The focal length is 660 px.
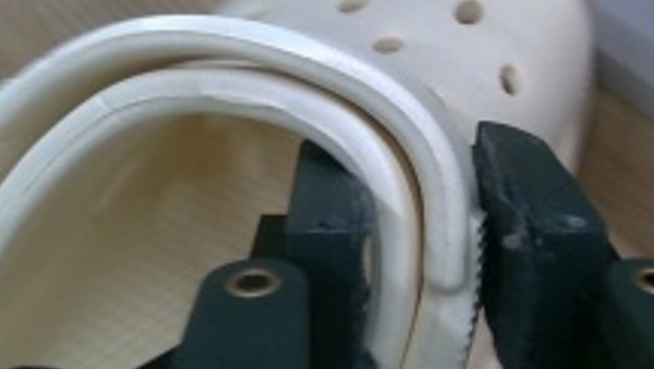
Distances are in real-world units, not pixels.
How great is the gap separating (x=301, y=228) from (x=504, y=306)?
0.03 meters

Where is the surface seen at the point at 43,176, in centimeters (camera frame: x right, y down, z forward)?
(-4.1, -0.1, 9.8)

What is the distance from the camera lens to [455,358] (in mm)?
85

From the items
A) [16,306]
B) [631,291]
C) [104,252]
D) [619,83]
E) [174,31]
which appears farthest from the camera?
[619,83]

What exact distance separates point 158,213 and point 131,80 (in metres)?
0.06

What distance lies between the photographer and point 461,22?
0.14 m

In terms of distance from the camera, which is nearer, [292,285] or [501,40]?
[292,285]

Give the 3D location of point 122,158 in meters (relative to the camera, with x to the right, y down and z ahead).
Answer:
(-0.035, -0.005, 0.115)

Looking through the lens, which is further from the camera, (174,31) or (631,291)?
(174,31)

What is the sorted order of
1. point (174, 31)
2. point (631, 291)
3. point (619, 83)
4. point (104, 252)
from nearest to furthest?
point (631, 291) < point (174, 31) < point (104, 252) < point (619, 83)

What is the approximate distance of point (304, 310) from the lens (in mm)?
68

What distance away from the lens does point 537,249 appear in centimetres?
7.3

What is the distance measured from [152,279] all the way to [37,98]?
0.07m

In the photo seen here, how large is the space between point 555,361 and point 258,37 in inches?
2.22

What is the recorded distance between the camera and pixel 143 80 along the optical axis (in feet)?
0.31

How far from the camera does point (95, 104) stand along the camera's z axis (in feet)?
0.31

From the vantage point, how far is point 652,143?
19.1 centimetres

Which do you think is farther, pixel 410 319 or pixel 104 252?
pixel 104 252

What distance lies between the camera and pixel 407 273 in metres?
0.09

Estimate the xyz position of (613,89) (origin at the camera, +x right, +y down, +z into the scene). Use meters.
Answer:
(0.091, -0.030, 0.202)

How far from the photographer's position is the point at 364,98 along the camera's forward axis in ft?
0.29
